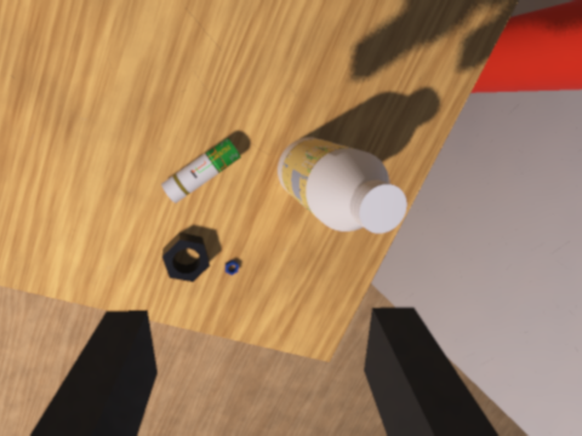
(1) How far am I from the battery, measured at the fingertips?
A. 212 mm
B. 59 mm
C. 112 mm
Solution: A
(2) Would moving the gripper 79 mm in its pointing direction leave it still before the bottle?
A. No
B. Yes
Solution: B
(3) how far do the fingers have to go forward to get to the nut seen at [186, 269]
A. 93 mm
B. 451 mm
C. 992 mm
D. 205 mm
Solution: D
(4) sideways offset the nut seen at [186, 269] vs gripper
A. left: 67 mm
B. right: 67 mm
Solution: A
